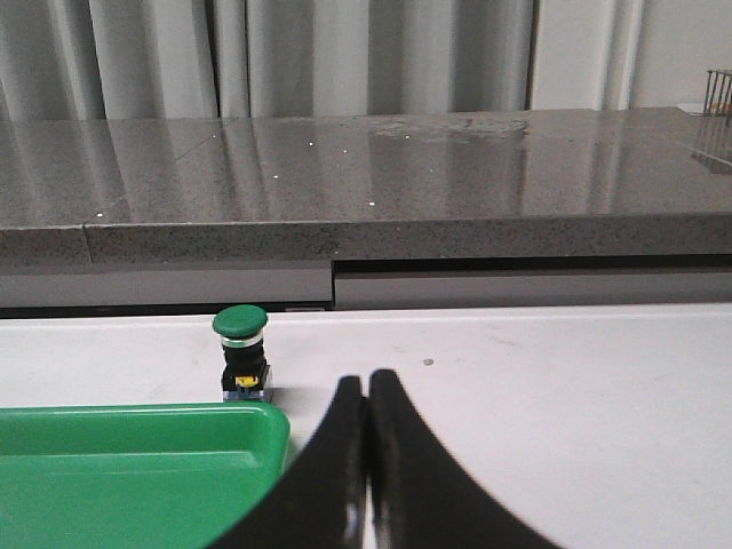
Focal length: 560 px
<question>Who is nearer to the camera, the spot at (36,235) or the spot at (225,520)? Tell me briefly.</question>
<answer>That's the spot at (225,520).</answer>
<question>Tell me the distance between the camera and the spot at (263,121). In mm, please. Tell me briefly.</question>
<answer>Roughly 1045 millimetres from the viewpoint.</answer>
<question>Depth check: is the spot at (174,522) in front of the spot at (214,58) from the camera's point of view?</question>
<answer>Yep.</answer>
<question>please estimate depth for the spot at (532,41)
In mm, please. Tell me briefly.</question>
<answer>1056 millimetres.</answer>
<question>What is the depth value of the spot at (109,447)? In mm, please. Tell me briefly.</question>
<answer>That's 384 millimetres.</answer>
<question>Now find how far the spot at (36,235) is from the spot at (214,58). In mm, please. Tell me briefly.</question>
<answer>About 672 millimetres, straight-line.</answer>
